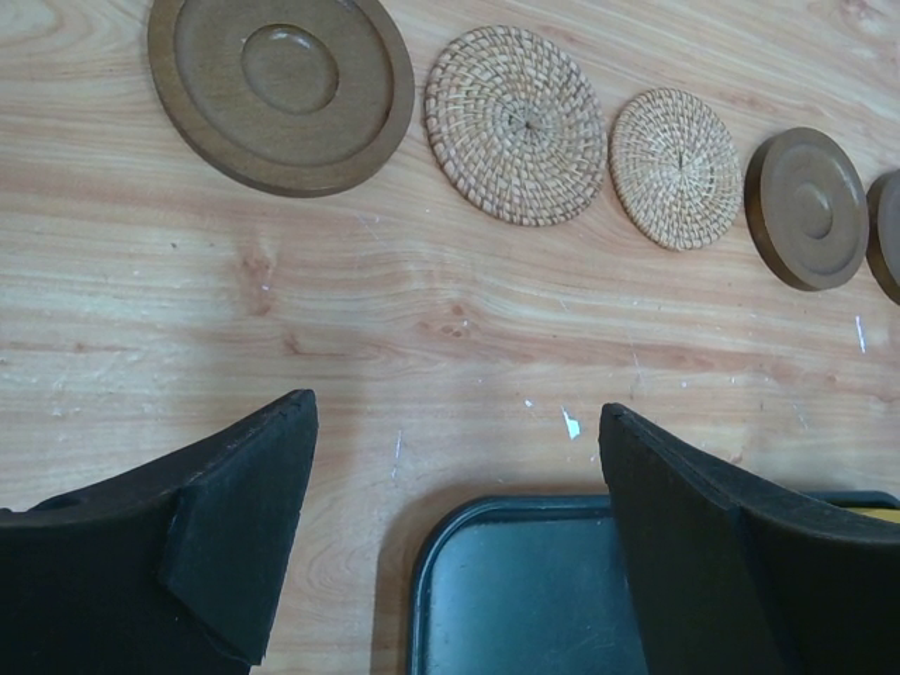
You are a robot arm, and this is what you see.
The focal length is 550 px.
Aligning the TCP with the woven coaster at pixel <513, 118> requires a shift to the right.
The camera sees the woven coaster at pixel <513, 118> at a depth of 0.28m.
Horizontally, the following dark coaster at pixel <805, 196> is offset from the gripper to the right.
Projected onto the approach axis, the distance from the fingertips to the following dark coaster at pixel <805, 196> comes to 0.23m.
